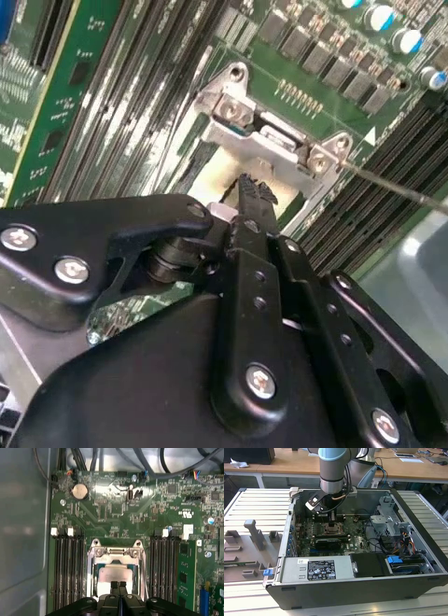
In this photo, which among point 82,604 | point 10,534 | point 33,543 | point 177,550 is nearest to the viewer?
point 82,604

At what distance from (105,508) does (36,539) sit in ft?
0.301

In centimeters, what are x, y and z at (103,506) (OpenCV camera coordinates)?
(-1.0, -3.6, 18.5)

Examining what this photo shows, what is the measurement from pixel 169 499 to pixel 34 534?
174mm

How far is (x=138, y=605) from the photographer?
0.097 metres

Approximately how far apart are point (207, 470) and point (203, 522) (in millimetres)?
78

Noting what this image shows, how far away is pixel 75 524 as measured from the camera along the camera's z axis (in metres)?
0.185

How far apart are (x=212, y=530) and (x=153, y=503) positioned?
3.30 inches

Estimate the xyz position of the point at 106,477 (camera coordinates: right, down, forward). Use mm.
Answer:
(-7, -76, 186)

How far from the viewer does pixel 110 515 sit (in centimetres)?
18.5

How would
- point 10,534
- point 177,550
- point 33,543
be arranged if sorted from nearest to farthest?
point 10,534 < point 33,543 < point 177,550

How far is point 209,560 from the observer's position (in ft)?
0.596

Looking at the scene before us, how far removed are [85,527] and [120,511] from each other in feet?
0.163

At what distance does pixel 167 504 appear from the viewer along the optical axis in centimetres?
18.5

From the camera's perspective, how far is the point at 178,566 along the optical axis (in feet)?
0.566

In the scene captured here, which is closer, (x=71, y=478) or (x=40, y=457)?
(x=40, y=457)

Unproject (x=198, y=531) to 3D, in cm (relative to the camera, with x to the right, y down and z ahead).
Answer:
(11.6, -0.3, 18.3)

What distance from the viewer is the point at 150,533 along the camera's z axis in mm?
183

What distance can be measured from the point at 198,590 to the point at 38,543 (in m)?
0.211

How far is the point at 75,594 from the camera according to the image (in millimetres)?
181

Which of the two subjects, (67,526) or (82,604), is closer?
(82,604)

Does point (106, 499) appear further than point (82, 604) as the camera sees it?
Yes

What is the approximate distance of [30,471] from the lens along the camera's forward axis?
0.471ft
